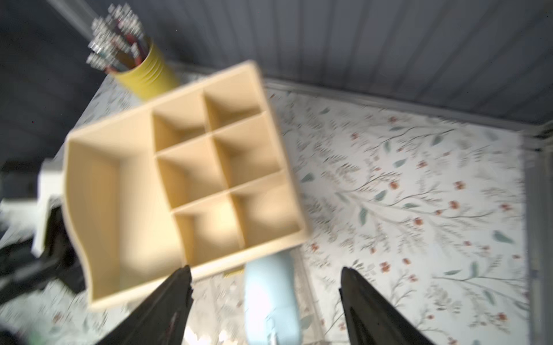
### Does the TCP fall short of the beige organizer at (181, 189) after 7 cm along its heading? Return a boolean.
true

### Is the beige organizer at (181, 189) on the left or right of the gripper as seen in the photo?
left

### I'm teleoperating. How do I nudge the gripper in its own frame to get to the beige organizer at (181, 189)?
9.2 cm left, 2.1 cm down, 11.0 cm forward

